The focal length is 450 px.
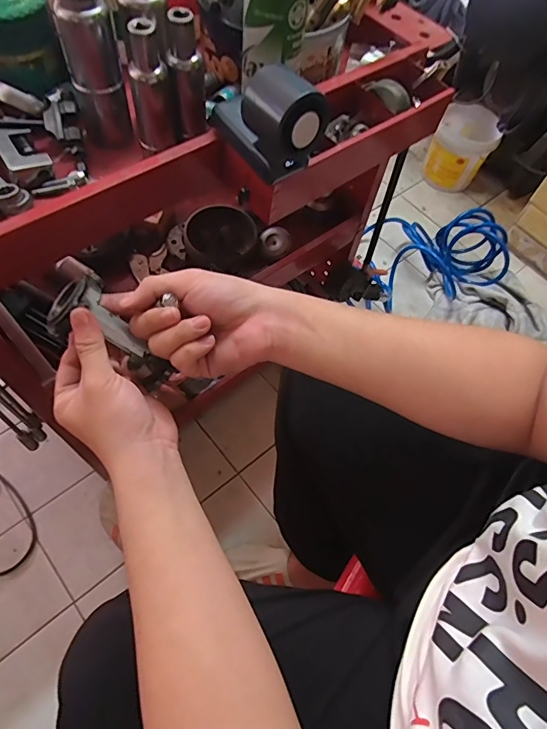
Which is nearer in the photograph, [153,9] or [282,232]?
[153,9]

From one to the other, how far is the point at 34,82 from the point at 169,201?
0.364 metres

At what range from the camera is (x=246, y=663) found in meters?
0.312

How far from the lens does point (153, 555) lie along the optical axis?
0.322m

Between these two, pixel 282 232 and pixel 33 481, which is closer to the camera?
pixel 282 232

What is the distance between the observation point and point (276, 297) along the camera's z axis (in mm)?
375

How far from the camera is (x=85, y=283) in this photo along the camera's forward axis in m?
0.376

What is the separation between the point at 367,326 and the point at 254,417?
713mm

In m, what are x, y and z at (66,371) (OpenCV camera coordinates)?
(-0.175, 0.006, 0.383)

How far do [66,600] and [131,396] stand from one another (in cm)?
74.4

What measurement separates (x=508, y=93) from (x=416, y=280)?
2.204ft

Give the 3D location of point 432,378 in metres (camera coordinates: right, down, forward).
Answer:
(0.127, 0.011, 0.360)

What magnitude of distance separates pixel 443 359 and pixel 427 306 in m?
1.054

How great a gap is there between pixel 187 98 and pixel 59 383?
0.335 m

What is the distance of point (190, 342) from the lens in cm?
35.8

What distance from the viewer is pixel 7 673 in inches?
32.63

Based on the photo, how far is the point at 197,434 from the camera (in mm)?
1068

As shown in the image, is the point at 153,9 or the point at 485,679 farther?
the point at 153,9

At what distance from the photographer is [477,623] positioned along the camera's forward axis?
293mm

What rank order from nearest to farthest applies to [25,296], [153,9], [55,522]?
[153,9], [25,296], [55,522]

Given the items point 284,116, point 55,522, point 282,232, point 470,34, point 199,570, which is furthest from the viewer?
point 470,34

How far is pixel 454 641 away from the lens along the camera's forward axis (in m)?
0.291

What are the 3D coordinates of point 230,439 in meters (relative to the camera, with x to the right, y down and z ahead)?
(-0.100, 0.175, 1.056)
